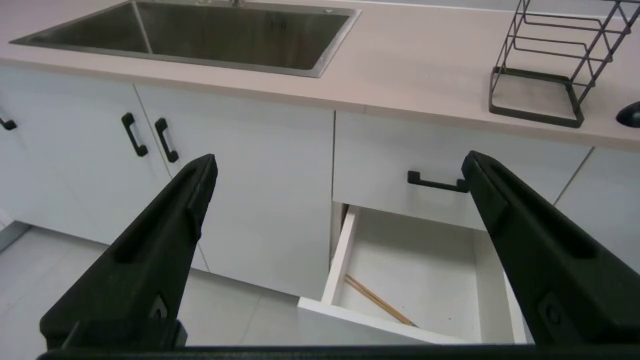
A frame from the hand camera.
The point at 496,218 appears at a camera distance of 109 millimeters.
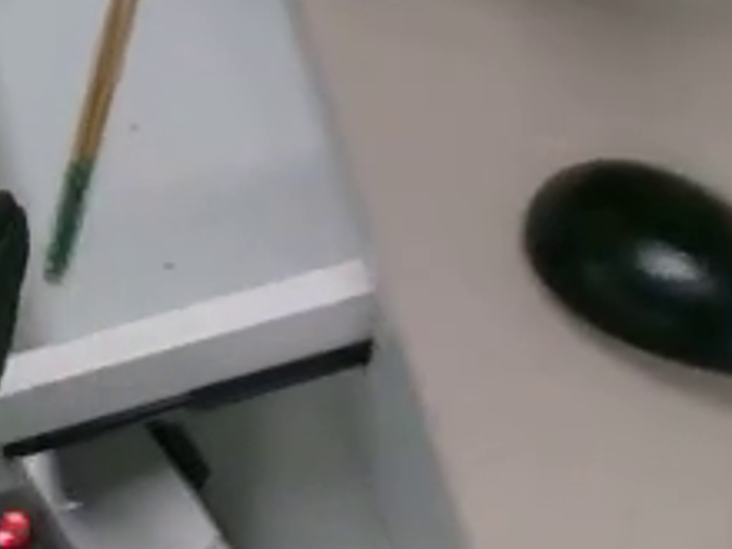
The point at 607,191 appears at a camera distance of 229 millimeters.
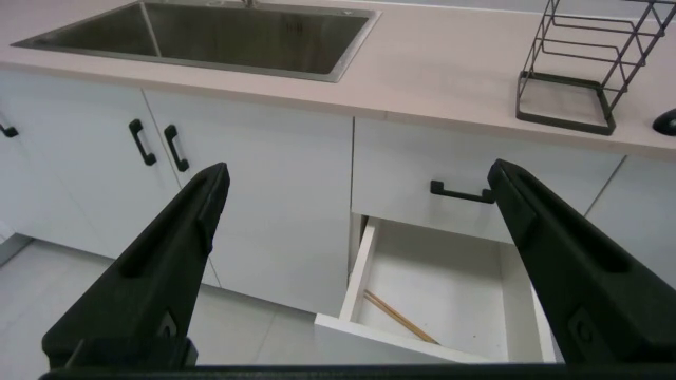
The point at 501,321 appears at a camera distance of 690 millimeters.
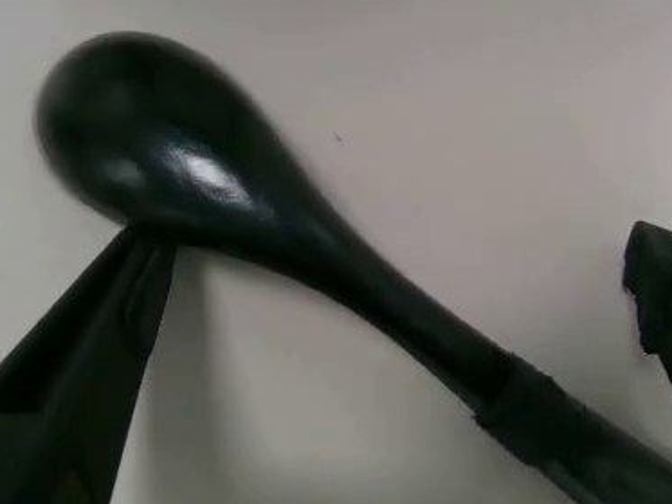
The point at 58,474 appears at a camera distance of 73 millimeters.
